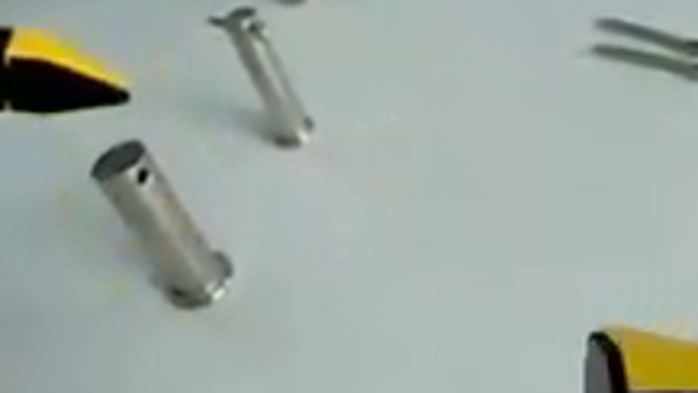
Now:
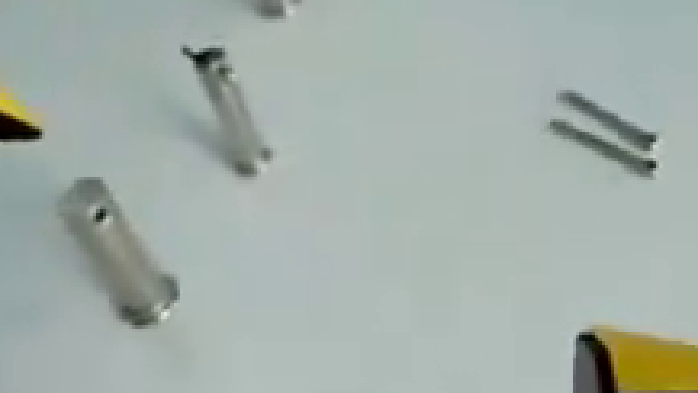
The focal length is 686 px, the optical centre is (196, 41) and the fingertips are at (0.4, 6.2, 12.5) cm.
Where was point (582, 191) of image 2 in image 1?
[632, 108]
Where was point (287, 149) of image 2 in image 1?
[328, 122]
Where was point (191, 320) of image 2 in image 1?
[245, 298]
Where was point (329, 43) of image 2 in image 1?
[356, 15]
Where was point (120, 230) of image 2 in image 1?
[167, 200]
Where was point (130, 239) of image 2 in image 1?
[176, 203]
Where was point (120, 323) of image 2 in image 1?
[169, 306]
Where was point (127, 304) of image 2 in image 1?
[176, 286]
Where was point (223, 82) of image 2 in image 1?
[257, 41]
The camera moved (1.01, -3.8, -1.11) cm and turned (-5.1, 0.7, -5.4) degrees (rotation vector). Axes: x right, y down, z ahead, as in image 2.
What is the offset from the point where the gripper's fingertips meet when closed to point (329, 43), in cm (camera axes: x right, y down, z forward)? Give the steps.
In image 1: (356, 15)
Lens distortion: small
Corrected for the turn = (356, 15) rotated by (5.1, -0.7, 5.4) degrees = (353, -31)
Parallax in y = -31 - 43 = -74 px
Pixels from centre = -31 - 41 = -72 px
Depth = (focal length × move down - pixels from centre × move ahead) / parallax = (686 × (-3.8) - (-72) × (-1.11)) / (-74) = (-2606.8 - 79.92) / (-74) = -2686.72 / (-74) = 36.3 cm
Right of the camera = (x - centre x) × depth / focal length = (329 - 196) × 36.3 / 686 = 7.0 cm
Down from the camera = (y - centre y) × depth / focal length = (43 - 41) × 36.3 / 686 = 0.1 cm
Offset = (right, down, depth) - fingertips = (7.0, 0.1, 36.3) - (0.4, 6.2, 12.5) = (6.6, -6.1, 23.8) cm
Would the fingertips close on that exact spot? no
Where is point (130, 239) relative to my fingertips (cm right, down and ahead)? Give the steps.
In image 1: (176, 203)
Lens distortion: small
Corrected for the turn = (176, 203) rotated by (5.1, -0.7, 5.4) degrees = (156, 137)
Parallax in y = 137 - 239 = -102 px
Pixels from centre = 137 - 41 = 96 px
Depth = (focal length × move down - pixels from centre × move ahead) / parallax = (686 × (-3.8) - 96 × (-1.11)) / (-102) = (-2606.8 - (-106.56)) / (-102) = -2500.24 / (-102) = 24.5 cm
Right of the camera ≈ -2.4 cm
Down from the camera ≈ 7.3 cm
Offset = (right, down, depth) - fingertips = (-2.4, 7.3, 24.5) - (0.4, 6.2, 12.5) = (-2.8, 1.1, 12.0) cm
Would the fingertips close on that exact spot? no
